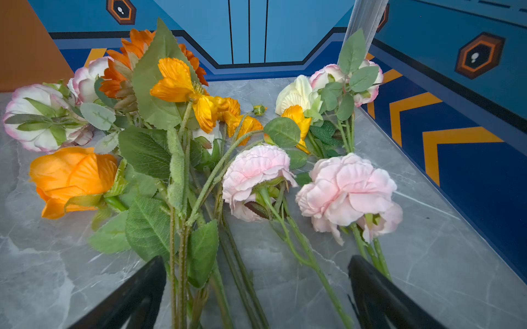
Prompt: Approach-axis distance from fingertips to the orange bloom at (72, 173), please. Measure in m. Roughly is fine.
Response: Roughly 0.09 m

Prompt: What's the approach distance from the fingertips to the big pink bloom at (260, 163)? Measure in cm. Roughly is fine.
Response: Roughly 9 cm

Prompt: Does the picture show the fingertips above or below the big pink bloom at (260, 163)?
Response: Below

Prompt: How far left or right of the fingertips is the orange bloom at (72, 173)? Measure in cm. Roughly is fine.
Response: Left 17 cm

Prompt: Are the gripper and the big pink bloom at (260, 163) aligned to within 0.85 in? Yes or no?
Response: Yes

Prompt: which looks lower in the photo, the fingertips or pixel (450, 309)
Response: Pixel (450, 309)

